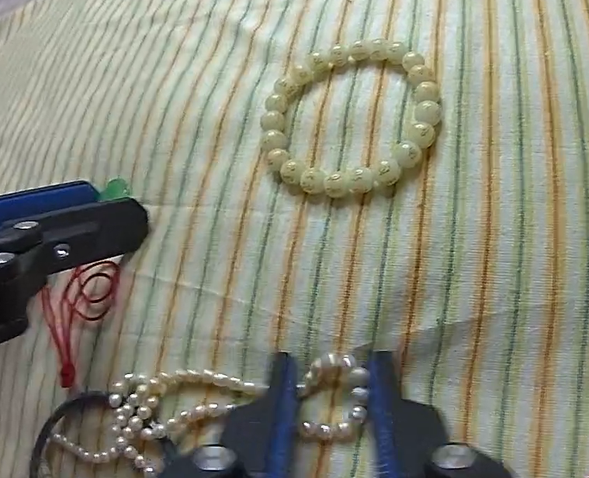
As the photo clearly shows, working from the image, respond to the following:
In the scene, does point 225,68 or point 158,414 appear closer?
point 158,414

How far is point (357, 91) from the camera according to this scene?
15.2cm

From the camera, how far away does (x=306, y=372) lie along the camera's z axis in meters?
0.12

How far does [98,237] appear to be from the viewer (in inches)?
5.78

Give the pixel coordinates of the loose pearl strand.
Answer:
(138, 406)

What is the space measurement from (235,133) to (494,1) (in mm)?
106

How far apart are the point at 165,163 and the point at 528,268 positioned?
12.7 cm

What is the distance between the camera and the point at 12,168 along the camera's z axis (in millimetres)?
216

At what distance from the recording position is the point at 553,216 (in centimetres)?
11.3

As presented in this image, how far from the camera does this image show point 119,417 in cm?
13.8

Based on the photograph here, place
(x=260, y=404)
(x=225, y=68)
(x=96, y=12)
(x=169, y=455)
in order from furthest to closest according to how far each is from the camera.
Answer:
(x=96, y=12) > (x=225, y=68) > (x=169, y=455) > (x=260, y=404)

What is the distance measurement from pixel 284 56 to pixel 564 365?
0.462ft

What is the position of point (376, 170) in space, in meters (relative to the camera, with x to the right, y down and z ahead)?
(0.023, -0.019, 0.134)

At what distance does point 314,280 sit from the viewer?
0.13 meters

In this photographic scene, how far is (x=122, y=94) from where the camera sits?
19.9 centimetres

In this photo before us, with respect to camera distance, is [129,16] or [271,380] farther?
[129,16]

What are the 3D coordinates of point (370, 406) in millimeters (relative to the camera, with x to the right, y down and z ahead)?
(18, 40, 107)

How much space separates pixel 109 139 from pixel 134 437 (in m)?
0.12
